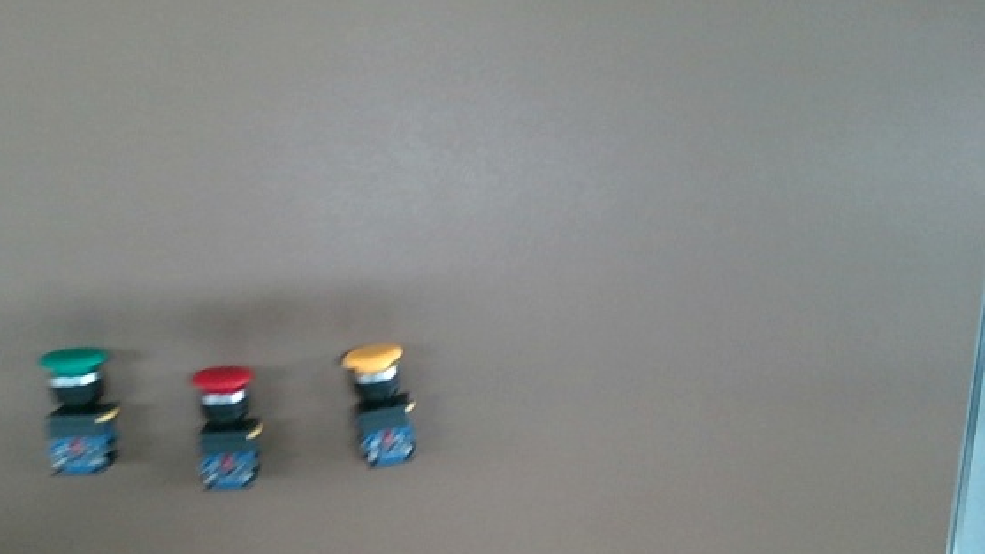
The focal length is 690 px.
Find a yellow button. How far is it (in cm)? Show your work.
Position in the image: (377, 356)
Edges: (341, 363), (403, 354)
Size in pixels = √((403 - 341)² + (363 - 354)²) = 63 px
True size ≈ 4.1 cm
Distance = focal length · true size / size in pixels = 690 · 4.1 / 63 = 44.9 cm
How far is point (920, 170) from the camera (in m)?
0.496
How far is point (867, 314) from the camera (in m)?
0.515
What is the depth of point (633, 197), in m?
0.474
